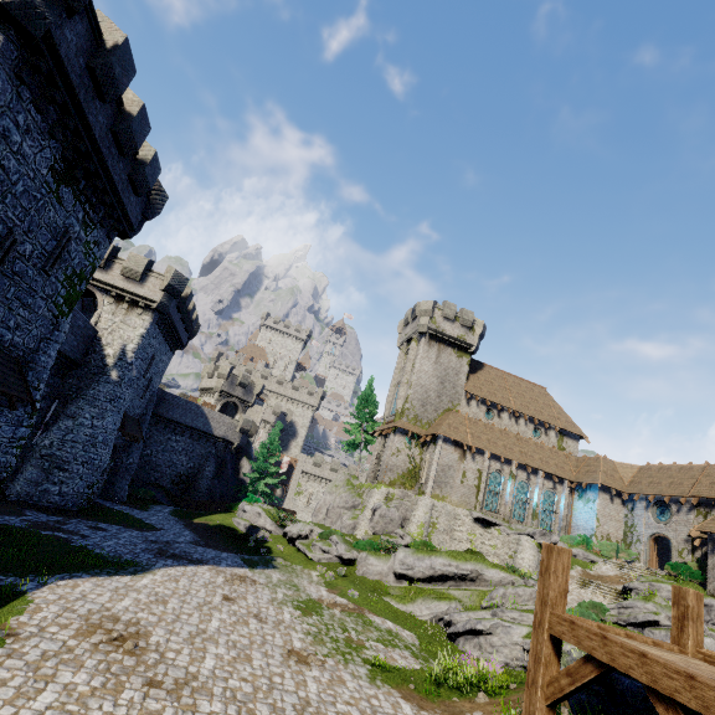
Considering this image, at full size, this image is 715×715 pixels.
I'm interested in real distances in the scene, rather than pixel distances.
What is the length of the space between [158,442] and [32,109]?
35765 mm

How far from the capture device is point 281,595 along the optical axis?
59.0ft

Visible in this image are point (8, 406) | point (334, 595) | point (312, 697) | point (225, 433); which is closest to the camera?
point (312, 697)

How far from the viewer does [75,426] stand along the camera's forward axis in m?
24.6

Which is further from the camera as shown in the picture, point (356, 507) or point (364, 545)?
point (356, 507)

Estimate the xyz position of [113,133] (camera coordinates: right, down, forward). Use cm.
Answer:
(-923, -845, 1492)

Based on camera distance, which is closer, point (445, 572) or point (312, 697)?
point (312, 697)

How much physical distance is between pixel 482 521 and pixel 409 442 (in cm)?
945

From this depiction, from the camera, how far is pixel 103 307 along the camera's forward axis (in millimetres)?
27591

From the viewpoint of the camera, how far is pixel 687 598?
7.51 metres

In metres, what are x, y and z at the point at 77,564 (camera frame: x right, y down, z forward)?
(-10.76, 7.95, 14.84)

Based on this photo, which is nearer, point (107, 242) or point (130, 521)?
point (107, 242)

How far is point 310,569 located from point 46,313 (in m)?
20.4

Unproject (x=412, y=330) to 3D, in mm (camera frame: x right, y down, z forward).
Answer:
(6141, -2940, 44730)

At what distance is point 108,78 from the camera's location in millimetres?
13117

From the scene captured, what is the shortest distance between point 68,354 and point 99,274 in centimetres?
658

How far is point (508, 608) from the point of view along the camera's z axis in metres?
18.5

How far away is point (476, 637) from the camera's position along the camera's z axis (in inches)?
709

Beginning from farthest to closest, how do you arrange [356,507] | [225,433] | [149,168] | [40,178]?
[225,433] → [356,507] → [149,168] → [40,178]

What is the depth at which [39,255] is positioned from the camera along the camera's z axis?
558 inches

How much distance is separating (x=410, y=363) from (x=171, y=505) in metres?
28.6

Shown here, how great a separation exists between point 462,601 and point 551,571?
17.5 m

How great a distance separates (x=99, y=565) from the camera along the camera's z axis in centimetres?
1545
